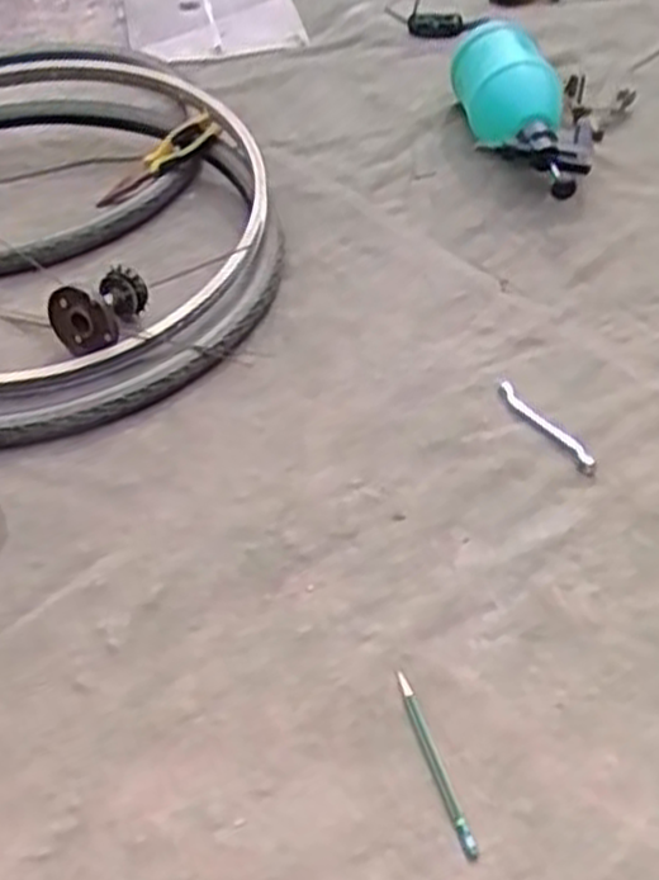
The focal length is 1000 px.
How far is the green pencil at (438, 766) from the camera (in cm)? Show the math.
Edges: (396, 671), (475, 861)
Real size across the line of sight ≈ 15.6 cm
Size in pixels = √((475 − 396)² + (861 − 671)²) = 206 px
Depth = focal length × real size ÷ size in pixels = 1000 × 15.6 ÷ 206 = 75.7 cm
